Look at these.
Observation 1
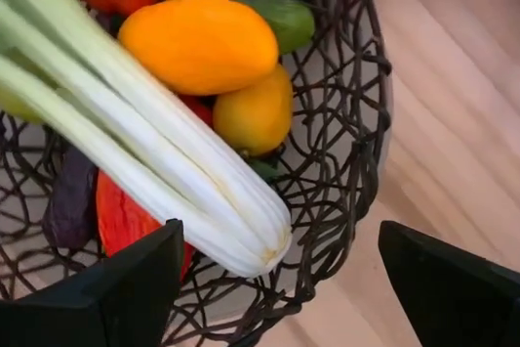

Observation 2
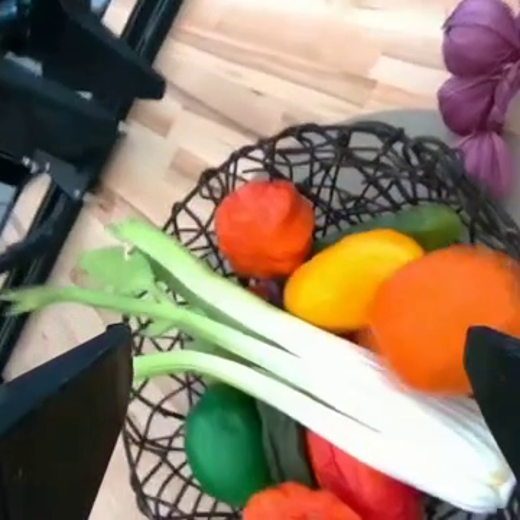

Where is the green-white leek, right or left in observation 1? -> left
